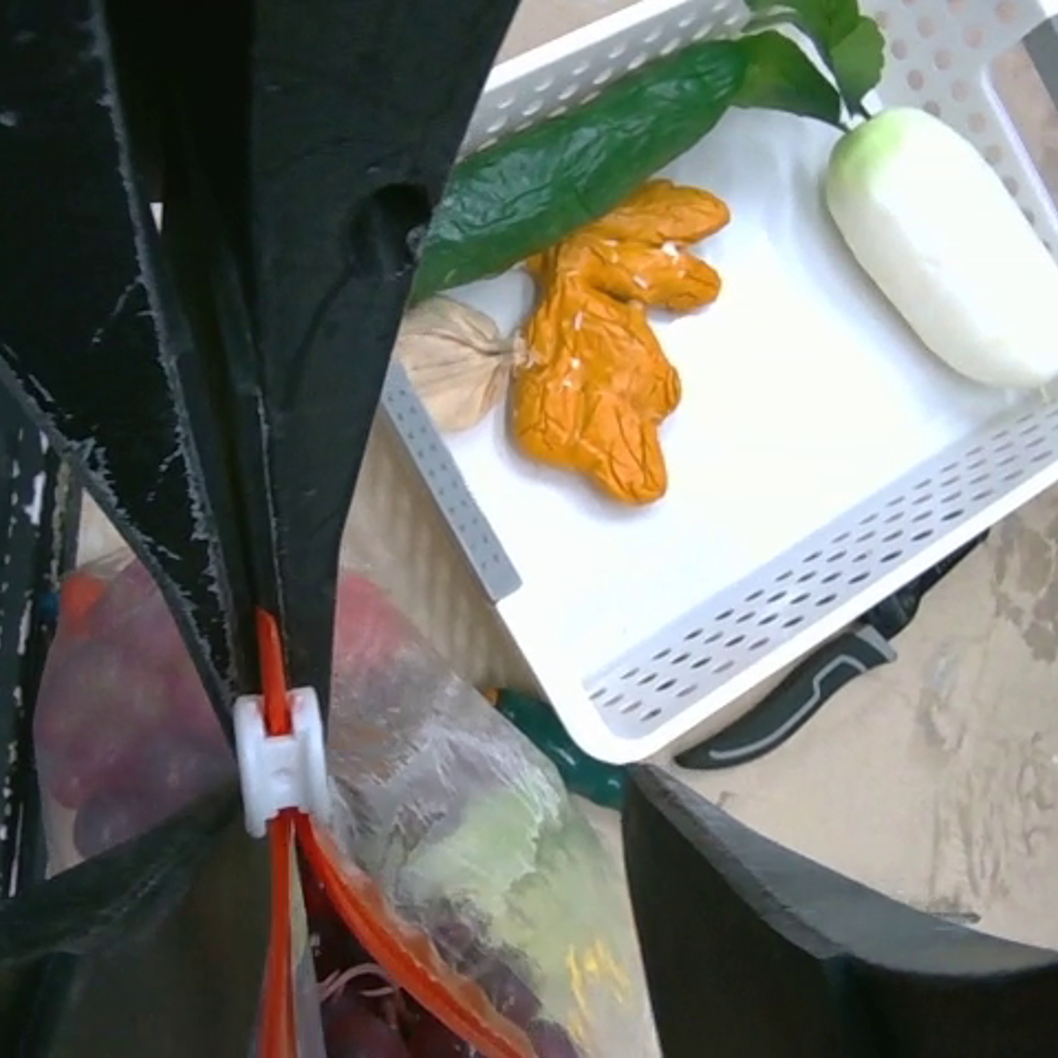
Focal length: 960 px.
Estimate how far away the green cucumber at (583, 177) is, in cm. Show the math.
Actual span: about 3.6 cm
Endpoints: (553, 119), (603, 213)
Span in pixels = sqrt((603 - 553)^2 + (213 - 119)^2) = 106 px
Distance = focal length * actual span / span in pixels = 960 * 3.6 / 106 = 32.6 cm
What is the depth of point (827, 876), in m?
0.09
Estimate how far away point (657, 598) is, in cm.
38.1
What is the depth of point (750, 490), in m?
0.39
